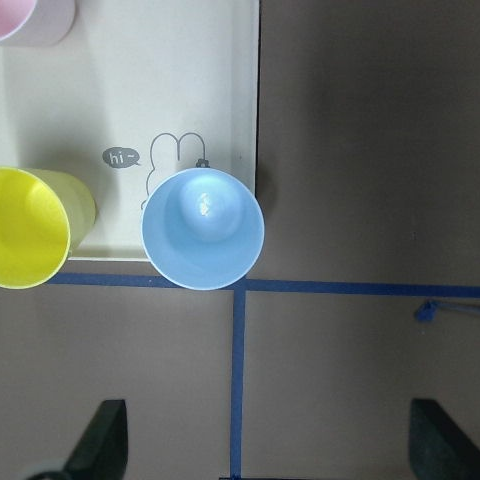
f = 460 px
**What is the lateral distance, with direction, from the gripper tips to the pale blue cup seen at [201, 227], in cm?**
4.2 cm left

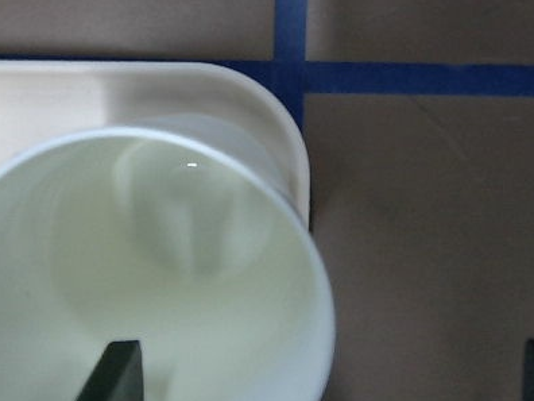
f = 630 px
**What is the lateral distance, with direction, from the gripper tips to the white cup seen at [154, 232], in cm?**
5.7 cm left

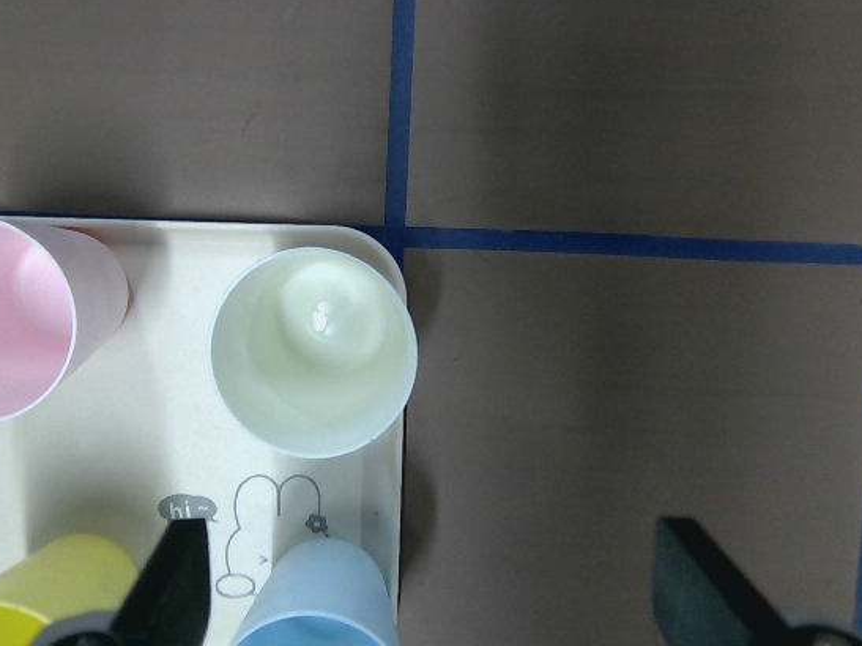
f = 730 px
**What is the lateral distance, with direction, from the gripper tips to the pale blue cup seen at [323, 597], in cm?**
3.7 cm left

